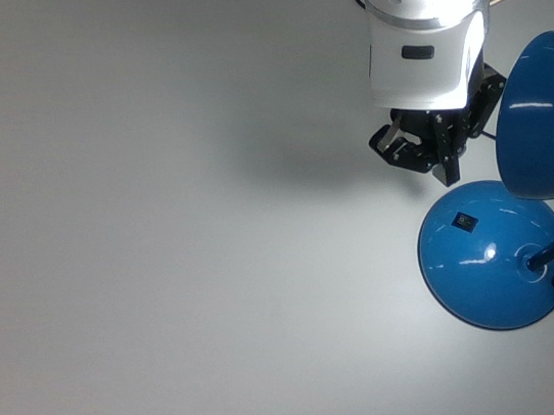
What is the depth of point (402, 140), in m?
0.720
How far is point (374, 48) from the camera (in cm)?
61.0
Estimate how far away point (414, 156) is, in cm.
73.0
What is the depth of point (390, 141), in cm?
71.2
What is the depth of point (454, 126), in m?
0.735
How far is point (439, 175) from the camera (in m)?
0.777
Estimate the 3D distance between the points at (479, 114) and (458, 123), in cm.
3.0
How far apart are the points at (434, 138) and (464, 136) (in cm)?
4.1
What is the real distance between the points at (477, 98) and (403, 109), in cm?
8.8
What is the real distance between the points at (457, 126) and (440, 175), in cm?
6.4
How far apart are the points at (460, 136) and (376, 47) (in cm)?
17.4
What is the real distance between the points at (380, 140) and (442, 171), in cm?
8.8
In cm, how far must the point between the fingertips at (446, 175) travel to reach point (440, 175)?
2.0
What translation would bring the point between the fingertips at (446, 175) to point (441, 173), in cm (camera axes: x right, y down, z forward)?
-0.7, -0.3, -2.0
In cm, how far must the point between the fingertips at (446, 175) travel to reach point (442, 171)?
2.1
